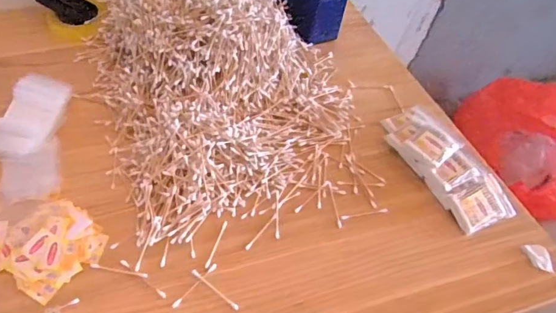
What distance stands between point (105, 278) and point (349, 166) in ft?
1.301

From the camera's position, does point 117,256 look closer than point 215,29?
Yes

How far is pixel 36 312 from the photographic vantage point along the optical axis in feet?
1.645

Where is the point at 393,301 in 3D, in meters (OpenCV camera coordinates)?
(0.152, 0.194, 0.608)

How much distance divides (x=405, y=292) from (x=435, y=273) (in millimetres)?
53

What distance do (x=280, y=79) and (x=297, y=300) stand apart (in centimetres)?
37.7

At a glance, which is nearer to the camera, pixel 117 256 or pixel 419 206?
pixel 117 256

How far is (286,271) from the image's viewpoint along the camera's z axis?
1.928 feet

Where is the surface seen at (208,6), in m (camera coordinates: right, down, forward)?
(-0.115, -0.245, 0.704)

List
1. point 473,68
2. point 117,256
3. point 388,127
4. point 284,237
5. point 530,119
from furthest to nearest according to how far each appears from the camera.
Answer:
point 473,68
point 530,119
point 388,127
point 284,237
point 117,256

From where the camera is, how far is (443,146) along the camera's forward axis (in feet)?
2.277

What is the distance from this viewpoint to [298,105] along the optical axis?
751mm

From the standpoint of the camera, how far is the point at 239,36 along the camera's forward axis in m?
0.719

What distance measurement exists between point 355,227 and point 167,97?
35.8cm

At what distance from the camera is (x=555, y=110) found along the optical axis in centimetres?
122.4

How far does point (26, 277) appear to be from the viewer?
52.3cm

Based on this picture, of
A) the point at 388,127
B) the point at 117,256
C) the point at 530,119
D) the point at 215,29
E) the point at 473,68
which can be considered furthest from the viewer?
the point at 473,68

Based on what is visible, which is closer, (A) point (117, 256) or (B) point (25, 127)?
(A) point (117, 256)

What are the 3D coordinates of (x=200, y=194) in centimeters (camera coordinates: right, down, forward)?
(-10.9, 5.2, 60.2)

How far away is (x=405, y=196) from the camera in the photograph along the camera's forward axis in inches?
26.85

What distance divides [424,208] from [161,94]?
448 millimetres

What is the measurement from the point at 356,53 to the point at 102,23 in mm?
510

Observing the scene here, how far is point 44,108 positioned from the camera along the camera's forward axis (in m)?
0.654
